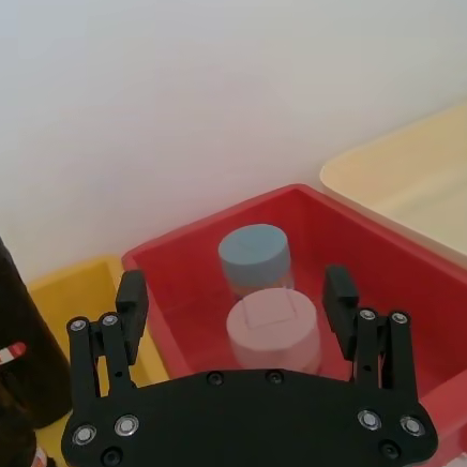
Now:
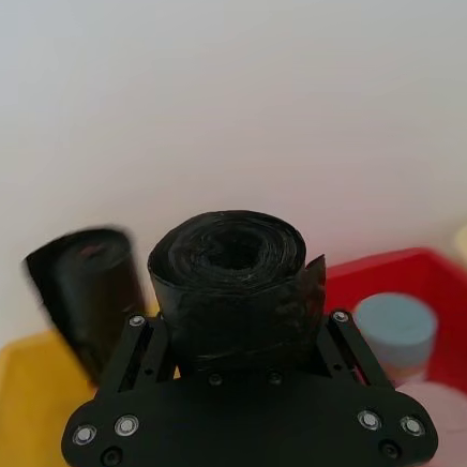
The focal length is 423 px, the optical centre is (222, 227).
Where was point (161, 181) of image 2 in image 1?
[28, 148]
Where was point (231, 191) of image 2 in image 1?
[102, 150]
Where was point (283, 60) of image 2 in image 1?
[125, 17]
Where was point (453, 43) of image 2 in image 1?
out of view
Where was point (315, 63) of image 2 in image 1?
[159, 18]
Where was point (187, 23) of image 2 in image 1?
out of view
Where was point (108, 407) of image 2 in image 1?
on the gripper
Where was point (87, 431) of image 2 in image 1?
on the gripper
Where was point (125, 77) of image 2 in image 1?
out of view
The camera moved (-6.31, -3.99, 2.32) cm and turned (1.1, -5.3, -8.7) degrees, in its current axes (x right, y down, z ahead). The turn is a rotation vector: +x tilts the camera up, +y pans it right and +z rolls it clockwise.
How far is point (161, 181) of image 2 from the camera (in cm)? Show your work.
In image 1: (28, 148)
Lens distortion: small
Corrected for the turn = (28, 148) rotated by (-1.1, 5.3, 8.7) degrees = (87, 135)
Shift in x = 87 - 161 = -74 px
Pixels from centre = 87 - 222 = -135 px
Depth = (focal length · move right - pixels from centre · move ahead) / shift = (423 · (-6.31) - (-135) · 2.32) / (-74) = (-2669.13 - (-313.2)) / (-74) = -2355.93 / (-74) = 31.8 cm
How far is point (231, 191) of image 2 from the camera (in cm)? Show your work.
In image 1: (102, 150)
Lens distortion: small
Corrected for the turn = (102, 150) rotated by (-1.1, 5.3, 8.7) degrees = (156, 146)
Shift in x = 156 - 231 = -75 px
Pixels from centre = 156 - 222 = -66 px
Depth = (focal length · move right - pixels from centre · move ahead) / shift = (423 · (-6.31) - (-66) · 2.32) / (-75) = (-2669.13 - (-153.12)) / (-75) = -2516.01 / (-75) = 33.5 cm
